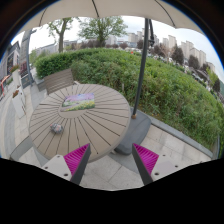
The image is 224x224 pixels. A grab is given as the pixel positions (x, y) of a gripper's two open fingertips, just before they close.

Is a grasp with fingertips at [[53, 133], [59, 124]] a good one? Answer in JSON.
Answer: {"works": true}

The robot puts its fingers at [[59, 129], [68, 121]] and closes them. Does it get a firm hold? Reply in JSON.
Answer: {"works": false, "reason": "finger_hits_object"}

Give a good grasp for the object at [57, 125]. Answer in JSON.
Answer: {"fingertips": [[53, 133], [61, 124]]}

